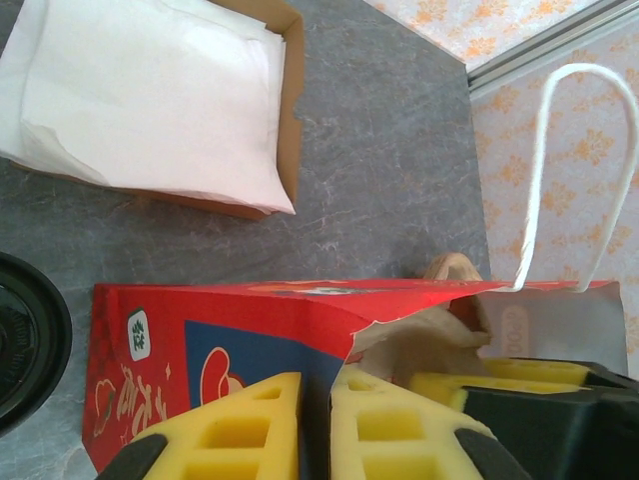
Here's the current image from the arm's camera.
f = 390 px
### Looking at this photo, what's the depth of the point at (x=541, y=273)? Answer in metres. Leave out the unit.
0.658

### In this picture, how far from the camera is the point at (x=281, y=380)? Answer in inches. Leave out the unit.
3.3

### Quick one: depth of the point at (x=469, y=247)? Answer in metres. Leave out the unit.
0.635

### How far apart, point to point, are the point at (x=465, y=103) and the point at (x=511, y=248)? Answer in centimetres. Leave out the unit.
27.4

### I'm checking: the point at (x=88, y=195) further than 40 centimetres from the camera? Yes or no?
No

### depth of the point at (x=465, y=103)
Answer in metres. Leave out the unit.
0.709

